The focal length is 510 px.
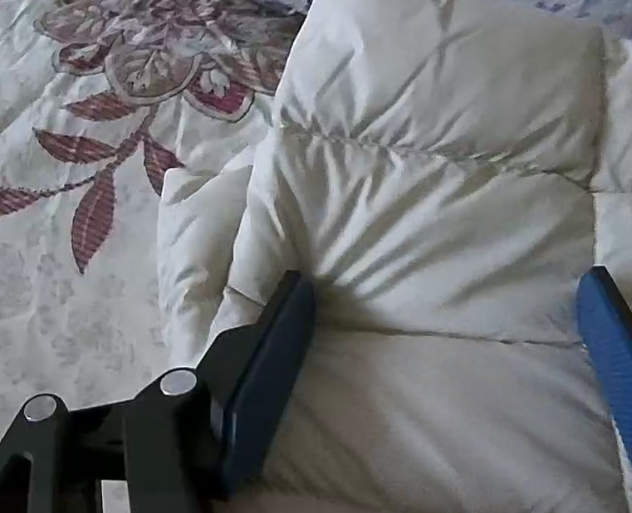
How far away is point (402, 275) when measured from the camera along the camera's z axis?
11.9cm

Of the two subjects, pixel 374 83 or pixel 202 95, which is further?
pixel 202 95

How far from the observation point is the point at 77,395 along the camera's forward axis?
133 mm

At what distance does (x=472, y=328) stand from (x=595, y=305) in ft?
0.10

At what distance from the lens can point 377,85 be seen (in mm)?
112

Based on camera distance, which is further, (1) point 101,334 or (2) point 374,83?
(1) point 101,334

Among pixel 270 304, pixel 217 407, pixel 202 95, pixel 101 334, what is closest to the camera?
pixel 217 407

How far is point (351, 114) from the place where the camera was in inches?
4.57

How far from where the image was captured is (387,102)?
0.371ft

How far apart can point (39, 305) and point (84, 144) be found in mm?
62

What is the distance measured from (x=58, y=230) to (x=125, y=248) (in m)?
0.03

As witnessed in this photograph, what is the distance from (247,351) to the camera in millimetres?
95

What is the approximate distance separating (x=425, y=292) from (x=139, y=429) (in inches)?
2.83

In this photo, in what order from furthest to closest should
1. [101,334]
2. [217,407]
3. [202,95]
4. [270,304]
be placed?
[202,95] → [101,334] → [270,304] → [217,407]

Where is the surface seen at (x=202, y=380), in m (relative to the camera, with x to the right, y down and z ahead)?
(-0.021, 0.022, 0.089)

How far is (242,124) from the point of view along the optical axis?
186mm

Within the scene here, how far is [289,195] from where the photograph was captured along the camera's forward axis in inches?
4.74

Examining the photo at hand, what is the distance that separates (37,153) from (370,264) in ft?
0.43

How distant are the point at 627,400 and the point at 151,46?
8.06 inches

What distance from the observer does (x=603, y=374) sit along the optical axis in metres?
0.09

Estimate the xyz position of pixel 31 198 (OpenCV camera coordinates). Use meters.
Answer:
(-0.101, -0.014, 0.159)

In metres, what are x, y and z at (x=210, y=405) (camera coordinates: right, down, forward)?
(-0.019, 0.026, 0.086)

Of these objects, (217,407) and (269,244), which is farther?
(269,244)
